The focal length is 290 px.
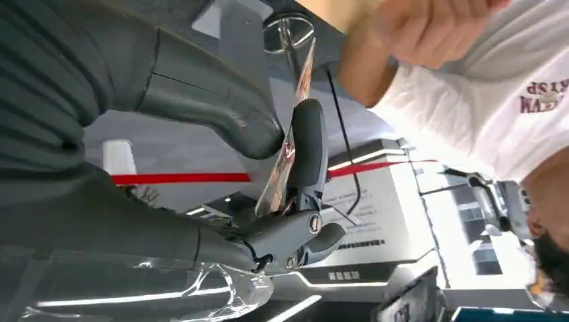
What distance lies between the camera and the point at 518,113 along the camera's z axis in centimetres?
55.4

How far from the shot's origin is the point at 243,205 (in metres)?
1.107

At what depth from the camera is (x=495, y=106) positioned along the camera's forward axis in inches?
21.72

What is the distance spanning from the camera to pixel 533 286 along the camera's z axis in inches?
53.48

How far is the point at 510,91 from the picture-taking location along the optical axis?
540mm

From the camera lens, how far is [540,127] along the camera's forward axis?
55.4 centimetres

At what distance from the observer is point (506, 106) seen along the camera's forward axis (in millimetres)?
554
